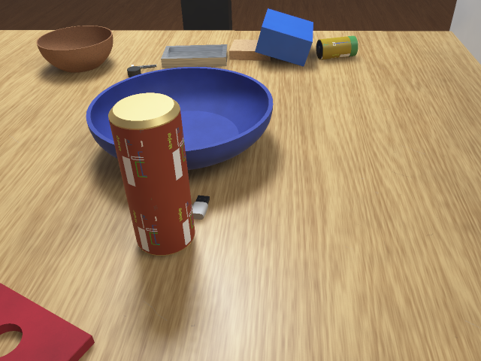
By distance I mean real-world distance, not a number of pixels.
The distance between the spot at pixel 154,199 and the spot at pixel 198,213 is 3.2 inches.
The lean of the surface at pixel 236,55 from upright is 0°.
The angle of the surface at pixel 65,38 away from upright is 17°.
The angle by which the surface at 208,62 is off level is 89°.
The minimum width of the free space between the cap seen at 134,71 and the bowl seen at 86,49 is 1.9 inches.
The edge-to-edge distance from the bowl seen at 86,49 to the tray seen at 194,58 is 3.3 inches.
